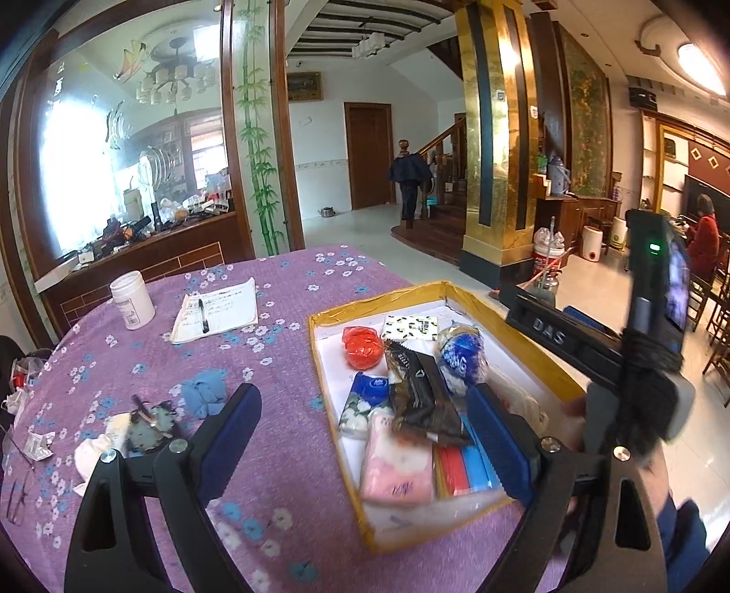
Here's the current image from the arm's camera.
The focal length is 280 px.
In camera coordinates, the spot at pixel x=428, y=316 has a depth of 38 cm.
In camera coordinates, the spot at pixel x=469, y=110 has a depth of 167 cm.
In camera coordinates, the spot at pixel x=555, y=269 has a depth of 197 cm.
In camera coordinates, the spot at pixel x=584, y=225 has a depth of 262 cm.
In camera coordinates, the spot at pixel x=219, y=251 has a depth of 113 cm.
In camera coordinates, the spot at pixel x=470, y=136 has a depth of 178 cm.
